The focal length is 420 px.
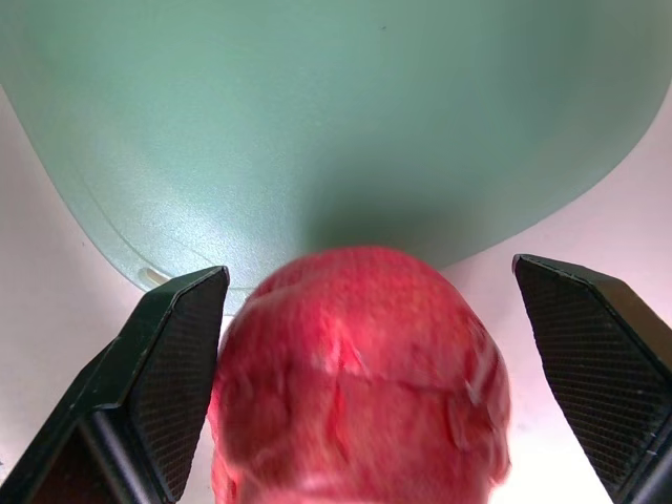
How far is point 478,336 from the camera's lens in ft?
0.27

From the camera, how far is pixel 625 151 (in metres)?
0.14

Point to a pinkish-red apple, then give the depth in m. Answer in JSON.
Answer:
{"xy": [357, 377], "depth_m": 0.074}

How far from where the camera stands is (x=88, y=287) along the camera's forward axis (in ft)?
0.44

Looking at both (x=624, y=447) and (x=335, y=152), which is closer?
(x=624, y=447)

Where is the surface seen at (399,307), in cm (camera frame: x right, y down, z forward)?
(1.3, 1.0, 7.6)

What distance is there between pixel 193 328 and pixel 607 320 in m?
0.07

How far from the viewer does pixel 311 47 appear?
0.424ft

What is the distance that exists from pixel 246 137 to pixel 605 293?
0.10 m

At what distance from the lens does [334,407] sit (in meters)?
0.07

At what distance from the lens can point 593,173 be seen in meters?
0.14

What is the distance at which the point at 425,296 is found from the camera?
7.9 centimetres

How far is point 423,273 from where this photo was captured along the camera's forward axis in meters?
0.09

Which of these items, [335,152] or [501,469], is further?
[335,152]

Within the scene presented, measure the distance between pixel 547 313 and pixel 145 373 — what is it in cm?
7.9

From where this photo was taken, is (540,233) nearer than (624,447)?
No

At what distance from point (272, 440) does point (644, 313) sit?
2.56 inches

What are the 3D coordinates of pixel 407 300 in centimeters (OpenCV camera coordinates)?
(1.4, 0.9, 7.7)
